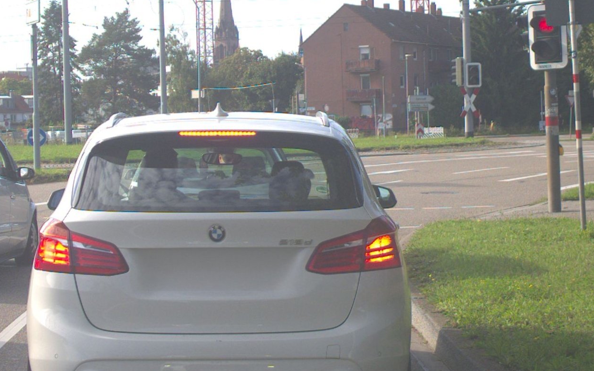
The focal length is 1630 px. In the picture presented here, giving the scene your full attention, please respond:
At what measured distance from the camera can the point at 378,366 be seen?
7.02 m

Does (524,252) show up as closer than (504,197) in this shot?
Yes

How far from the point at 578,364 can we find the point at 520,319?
186cm

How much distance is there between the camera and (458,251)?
52.9 ft

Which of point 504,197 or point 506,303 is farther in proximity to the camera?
point 504,197

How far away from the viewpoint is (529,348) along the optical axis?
9.64m

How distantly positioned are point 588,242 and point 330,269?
11043 mm

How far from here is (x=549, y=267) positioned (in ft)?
47.3

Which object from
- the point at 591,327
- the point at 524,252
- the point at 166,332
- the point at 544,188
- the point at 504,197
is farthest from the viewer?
the point at 544,188

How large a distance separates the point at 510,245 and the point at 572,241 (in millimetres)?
1154

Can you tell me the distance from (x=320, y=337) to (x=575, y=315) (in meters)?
4.52

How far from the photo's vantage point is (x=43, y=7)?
3972 centimetres

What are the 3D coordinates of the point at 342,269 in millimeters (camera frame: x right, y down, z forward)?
(197, 361, 7097)

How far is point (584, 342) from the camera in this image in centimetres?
979

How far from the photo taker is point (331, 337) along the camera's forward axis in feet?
23.1

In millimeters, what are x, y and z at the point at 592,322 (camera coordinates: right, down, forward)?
(1959, 899, 10881)

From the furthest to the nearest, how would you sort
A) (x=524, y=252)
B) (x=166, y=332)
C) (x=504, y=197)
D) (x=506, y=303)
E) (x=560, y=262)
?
(x=504, y=197) > (x=524, y=252) > (x=560, y=262) > (x=506, y=303) > (x=166, y=332)

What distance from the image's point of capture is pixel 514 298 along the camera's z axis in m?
12.2

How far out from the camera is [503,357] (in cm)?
943

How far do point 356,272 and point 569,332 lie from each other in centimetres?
370

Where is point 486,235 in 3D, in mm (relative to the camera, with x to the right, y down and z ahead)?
(2119, 561, 18342)

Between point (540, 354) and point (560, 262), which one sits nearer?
point (540, 354)

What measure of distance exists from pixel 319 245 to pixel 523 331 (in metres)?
3.81
